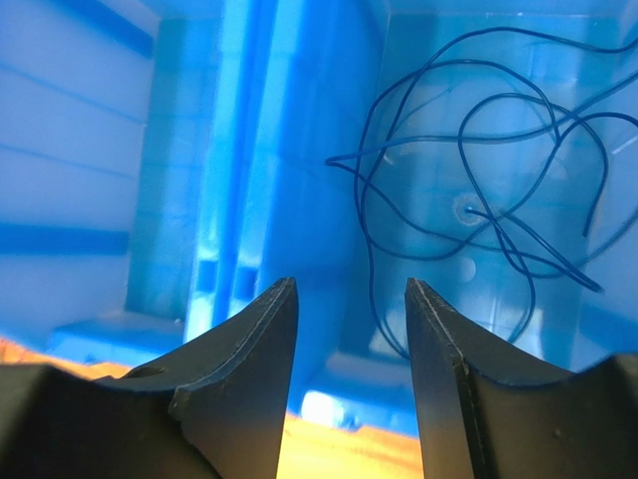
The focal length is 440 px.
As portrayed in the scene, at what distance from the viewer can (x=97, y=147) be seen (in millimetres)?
276

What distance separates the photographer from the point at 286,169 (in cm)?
16.1

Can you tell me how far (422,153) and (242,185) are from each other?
4.89 inches

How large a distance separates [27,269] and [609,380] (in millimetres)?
275

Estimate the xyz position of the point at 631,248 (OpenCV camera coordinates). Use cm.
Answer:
(12.3, 0.4, 16.1)

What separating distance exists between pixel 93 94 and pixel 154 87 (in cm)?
4.8

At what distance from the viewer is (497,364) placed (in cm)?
7.3

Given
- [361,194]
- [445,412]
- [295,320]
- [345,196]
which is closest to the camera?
[445,412]

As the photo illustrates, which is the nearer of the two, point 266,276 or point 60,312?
point 266,276

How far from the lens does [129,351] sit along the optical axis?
0.24 metres

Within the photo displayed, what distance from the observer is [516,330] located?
8.85 inches

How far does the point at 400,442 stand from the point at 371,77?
207 millimetres

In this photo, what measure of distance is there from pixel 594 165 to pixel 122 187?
0.28 metres

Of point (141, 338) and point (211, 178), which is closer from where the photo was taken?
point (211, 178)

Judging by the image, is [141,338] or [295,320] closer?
[295,320]

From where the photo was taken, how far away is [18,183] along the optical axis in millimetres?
233

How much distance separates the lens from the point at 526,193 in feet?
0.74

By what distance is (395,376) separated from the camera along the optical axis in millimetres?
233

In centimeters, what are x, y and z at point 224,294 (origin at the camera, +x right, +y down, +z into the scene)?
(-3.4, 2.0, 16.0)

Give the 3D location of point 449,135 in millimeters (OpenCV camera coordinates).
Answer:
(74, -59, 240)

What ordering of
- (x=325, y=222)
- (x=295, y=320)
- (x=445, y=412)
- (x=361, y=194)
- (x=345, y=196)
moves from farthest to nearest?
(x=361, y=194), (x=345, y=196), (x=325, y=222), (x=295, y=320), (x=445, y=412)

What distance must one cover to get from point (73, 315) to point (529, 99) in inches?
11.52

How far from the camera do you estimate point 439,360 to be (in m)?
0.08
